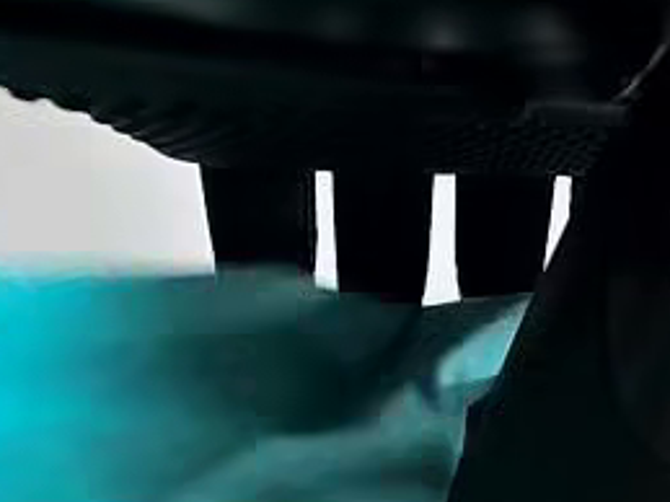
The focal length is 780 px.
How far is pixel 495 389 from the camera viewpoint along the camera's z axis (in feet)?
0.232

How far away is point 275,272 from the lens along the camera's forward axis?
0.407 feet

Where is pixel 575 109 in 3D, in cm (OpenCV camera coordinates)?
(2.0, -1.2, 6.6)

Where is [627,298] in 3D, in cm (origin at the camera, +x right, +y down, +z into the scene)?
(2.2, 0.3, 5.6)

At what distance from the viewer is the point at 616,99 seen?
6.3 cm

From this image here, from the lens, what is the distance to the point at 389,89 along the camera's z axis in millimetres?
65

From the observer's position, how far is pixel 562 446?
62 mm

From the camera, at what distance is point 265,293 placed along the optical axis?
122 mm

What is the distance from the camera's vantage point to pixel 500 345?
108 millimetres

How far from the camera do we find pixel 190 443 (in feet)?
0.356

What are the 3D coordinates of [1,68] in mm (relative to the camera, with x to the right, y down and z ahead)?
(-27, -15, 73)

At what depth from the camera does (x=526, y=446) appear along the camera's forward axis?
2.53 inches
